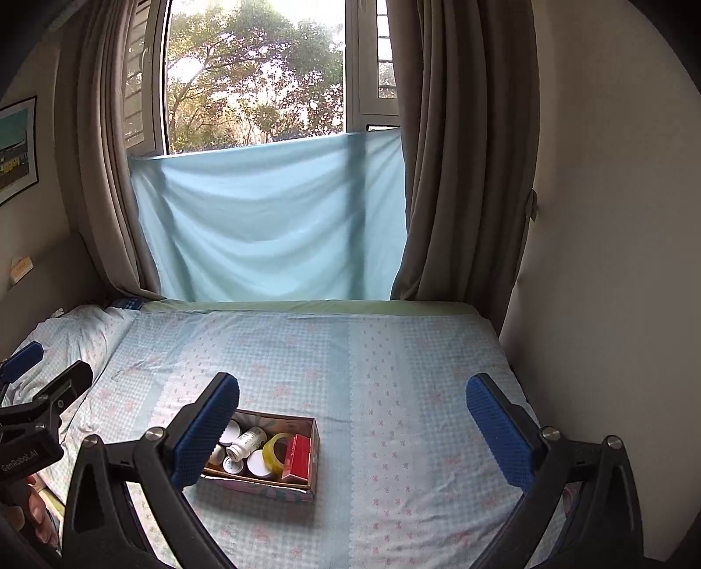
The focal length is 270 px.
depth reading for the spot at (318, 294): 1304 millimeters.
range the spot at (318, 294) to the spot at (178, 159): 954 millimeters.
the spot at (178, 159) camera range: 899 millimeters.
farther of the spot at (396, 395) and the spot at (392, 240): The spot at (392, 240).
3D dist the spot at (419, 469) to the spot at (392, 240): 906 millimeters.
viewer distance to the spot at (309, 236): 1134 millimeters.
